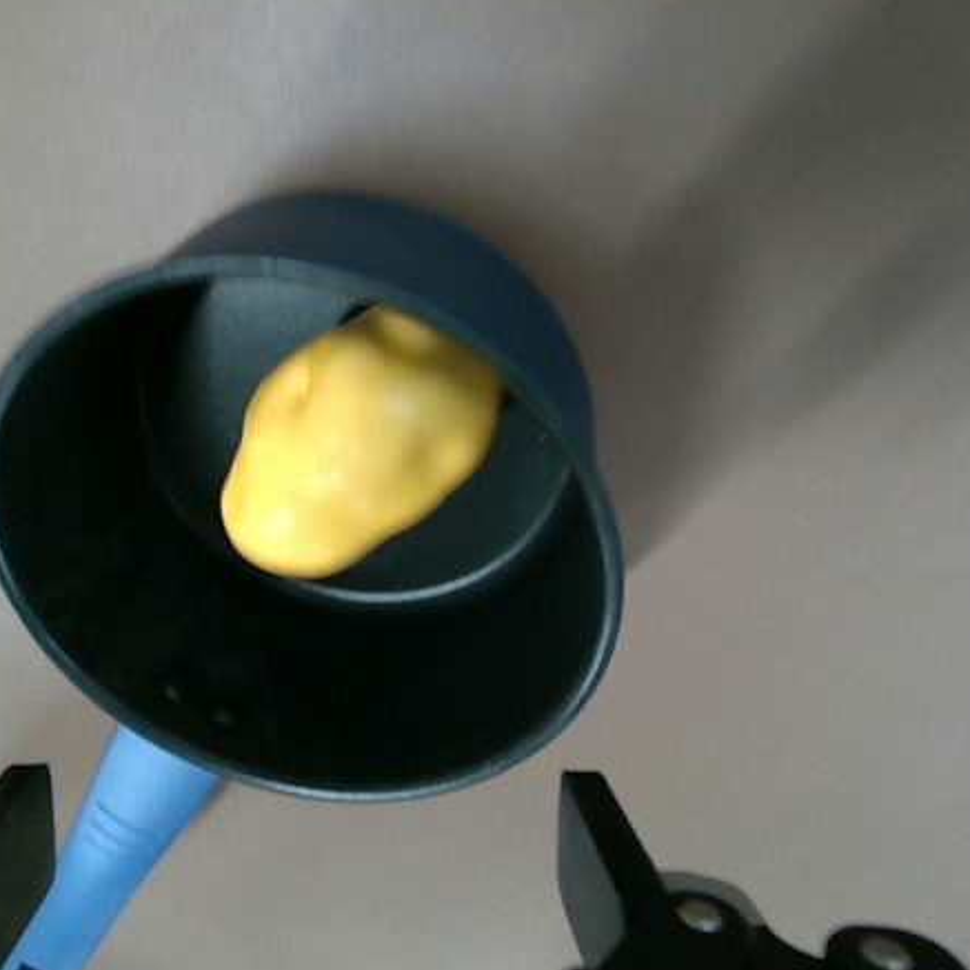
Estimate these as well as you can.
Prompt: aim check on the lumpy yellow potato at (374, 418), tolerance 0.034 metres
Write 1 for yes and 0 for no.
Response: 0

